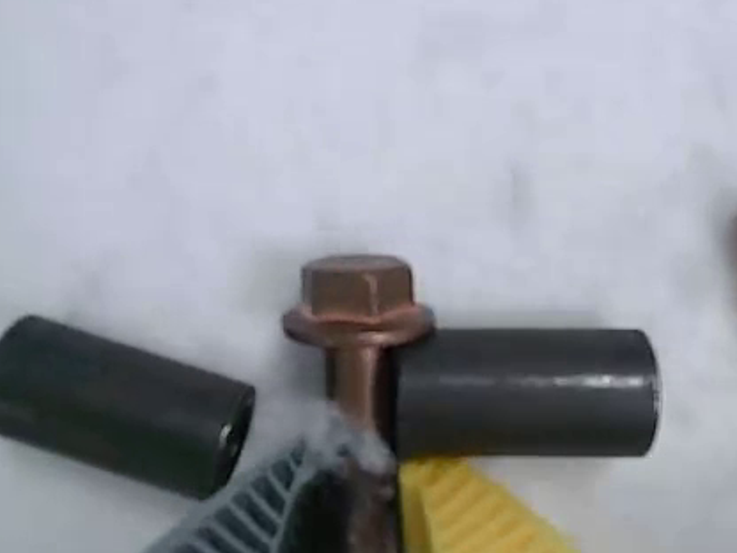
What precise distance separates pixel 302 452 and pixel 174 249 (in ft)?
0.126

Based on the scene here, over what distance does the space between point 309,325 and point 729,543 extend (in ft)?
0.249

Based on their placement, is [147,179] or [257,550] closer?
[257,550]

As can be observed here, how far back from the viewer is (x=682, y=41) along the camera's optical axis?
118mm

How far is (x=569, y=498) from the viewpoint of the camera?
12.5cm

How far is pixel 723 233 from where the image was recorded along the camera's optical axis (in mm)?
118

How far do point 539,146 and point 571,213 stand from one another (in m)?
0.011

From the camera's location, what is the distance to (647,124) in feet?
0.391

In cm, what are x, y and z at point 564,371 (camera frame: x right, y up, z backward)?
(2.6, -1.3, -10.5)

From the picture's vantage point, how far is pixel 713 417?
0.398 feet

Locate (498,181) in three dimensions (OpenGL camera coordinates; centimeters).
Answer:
(2.0, 1.4, -12.2)

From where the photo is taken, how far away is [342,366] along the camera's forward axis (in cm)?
10.8

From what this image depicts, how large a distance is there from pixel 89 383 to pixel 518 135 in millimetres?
71

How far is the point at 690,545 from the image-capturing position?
12.4 cm

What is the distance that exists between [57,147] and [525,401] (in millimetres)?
83

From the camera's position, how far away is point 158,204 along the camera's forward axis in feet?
0.421

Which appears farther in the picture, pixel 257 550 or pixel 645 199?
pixel 645 199

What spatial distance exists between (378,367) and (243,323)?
0.096 feet

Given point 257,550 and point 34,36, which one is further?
point 34,36

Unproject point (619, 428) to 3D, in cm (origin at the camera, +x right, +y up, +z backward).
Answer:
(3.4, -2.0, -10.5)

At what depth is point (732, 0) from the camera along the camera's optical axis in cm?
11.7
